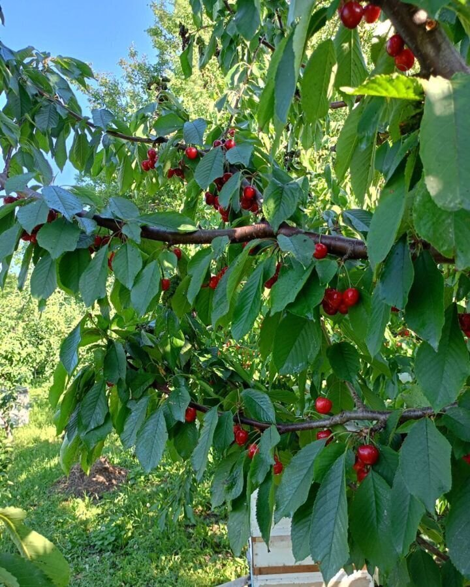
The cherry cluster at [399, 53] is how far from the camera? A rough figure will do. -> 66 centimeters
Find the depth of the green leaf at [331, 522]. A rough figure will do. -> 75 centimeters
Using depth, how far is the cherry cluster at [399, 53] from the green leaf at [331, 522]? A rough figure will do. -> 49 centimeters
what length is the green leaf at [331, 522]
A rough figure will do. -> 13 centimeters
